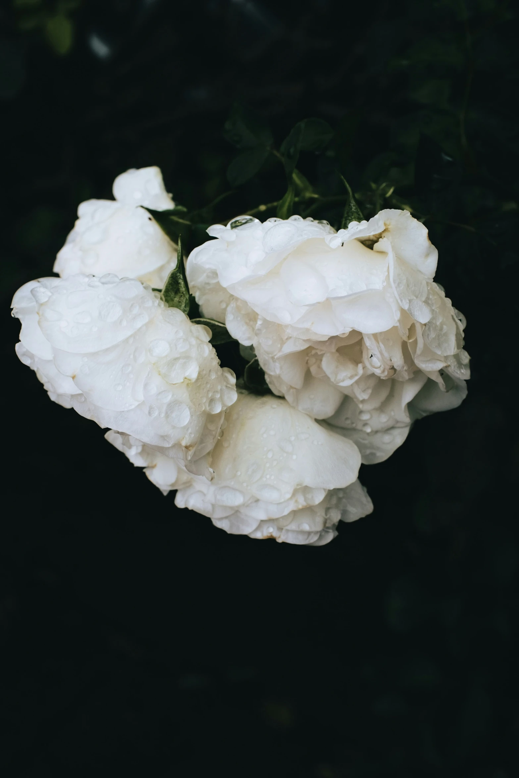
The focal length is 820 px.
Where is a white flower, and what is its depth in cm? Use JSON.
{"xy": [336, 310], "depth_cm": 22.1}
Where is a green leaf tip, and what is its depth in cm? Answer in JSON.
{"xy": [177, 285], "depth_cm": 24.1}
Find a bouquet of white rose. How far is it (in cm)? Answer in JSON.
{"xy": [289, 331], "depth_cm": 22.7}
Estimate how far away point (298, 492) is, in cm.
24.8
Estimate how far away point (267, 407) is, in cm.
25.8
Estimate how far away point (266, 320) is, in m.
0.23
